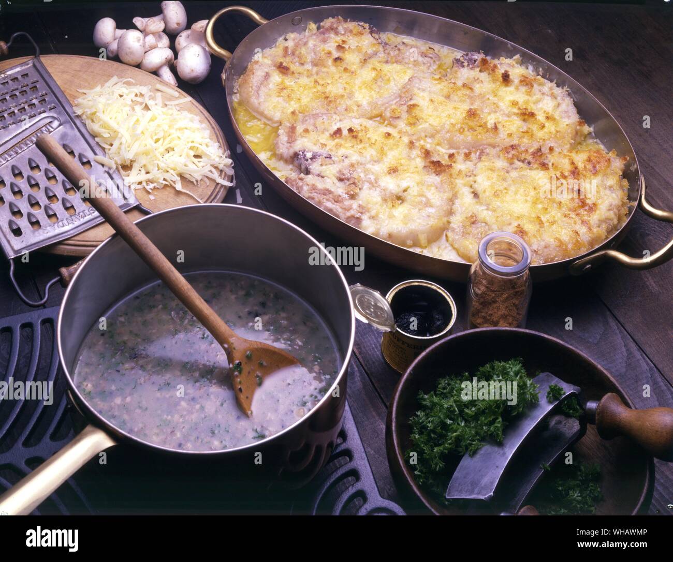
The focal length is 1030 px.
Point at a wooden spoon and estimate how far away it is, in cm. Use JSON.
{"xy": [233, 344], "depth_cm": 68.5}
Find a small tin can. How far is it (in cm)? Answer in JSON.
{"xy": [406, 318], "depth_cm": 79.0}
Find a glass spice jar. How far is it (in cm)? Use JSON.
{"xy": [499, 282], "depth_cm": 75.9}
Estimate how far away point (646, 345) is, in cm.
81.8
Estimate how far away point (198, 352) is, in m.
0.71
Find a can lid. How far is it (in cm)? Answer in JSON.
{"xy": [372, 308], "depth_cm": 76.4}
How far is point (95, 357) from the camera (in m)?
0.70
